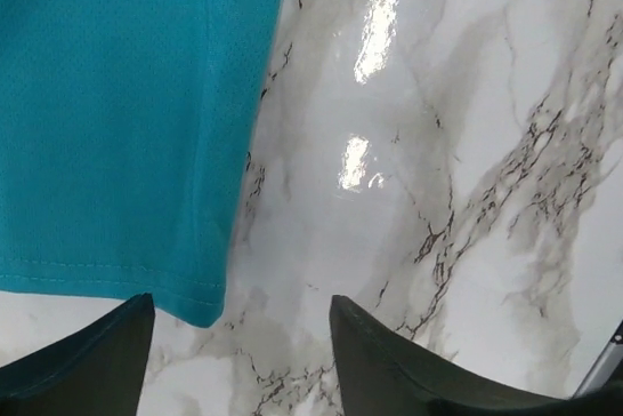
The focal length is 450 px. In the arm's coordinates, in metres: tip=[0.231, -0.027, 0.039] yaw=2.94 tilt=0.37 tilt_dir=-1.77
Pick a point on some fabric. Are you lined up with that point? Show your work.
Fabric: pixel (73, 105)
Going straight down, the gripper lands at: (244, 260)
Gap right in the image ≈ -0.053 m
Gap up in the image ≈ 0.060 m
Image right, in the arm's axes = (cos(yaw), sin(yaw)) = (cos(2.94), sin(2.94)) = (-0.980, 0.200)
Image up, in the arm's axes = (-sin(yaw), cos(yaw)) = (-0.200, -0.980)
Move = gap right × image right + gap up × image up = -0.053 × (-0.980, 0.200) + 0.060 × (-0.200, -0.980) = (0.040, -0.069) m
New position = tip + move = (0.231, -0.027) + (0.040, -0.069) = (0.271, -0.096) m
Length of the move = √(0.040² + (-0.069)²) = 0.080 m
Lined up (within 0.02 m)? 0.080 ≥ 0.02, so no
